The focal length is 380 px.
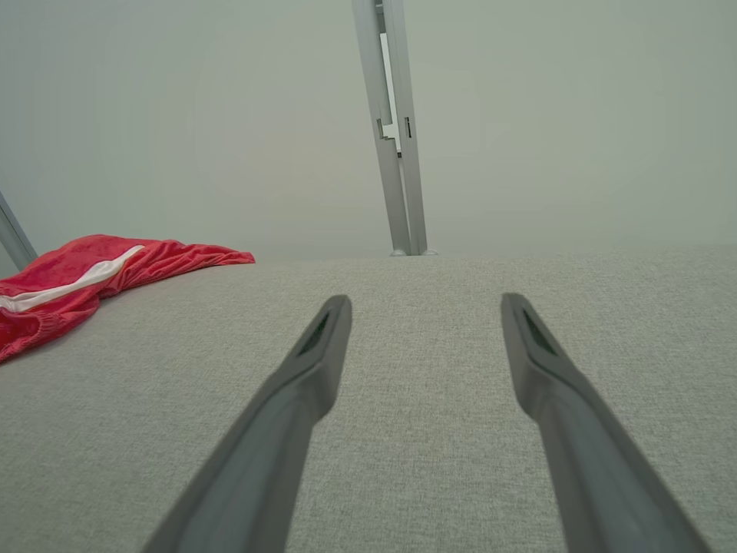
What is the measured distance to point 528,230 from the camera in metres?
0.714

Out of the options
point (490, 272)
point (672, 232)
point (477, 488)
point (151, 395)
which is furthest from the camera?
point (672, 232)

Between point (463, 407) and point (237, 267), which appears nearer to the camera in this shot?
point (463, 407)

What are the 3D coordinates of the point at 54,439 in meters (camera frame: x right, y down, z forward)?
(-0.232, 0.121, 0.297)

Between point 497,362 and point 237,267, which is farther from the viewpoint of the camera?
point 237,267

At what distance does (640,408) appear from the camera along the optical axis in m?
0.218

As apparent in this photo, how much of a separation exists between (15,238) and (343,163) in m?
0.927

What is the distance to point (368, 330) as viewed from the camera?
33.8 centimetres

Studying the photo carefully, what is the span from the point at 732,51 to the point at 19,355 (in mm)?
1015

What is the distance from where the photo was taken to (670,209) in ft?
2.050

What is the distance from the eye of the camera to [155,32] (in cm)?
72.7

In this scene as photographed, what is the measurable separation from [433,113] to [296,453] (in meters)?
0.686

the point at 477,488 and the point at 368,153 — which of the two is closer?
the point at 477,488

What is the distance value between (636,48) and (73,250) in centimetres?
84.7

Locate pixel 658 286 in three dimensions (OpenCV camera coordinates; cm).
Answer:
(27.6, 0.9, 32.8)

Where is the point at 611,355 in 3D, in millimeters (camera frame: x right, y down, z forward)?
(180, 59, 260)

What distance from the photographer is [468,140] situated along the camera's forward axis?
66.6 cm

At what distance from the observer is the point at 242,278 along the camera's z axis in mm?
497

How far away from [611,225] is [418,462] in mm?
656

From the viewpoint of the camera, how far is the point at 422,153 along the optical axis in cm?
70.2

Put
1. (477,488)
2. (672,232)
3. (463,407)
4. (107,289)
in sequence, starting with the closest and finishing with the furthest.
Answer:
(477,488)
(463,407)
(107,289)
(672,232)

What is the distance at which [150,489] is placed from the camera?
0.243m

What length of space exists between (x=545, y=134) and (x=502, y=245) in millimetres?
222
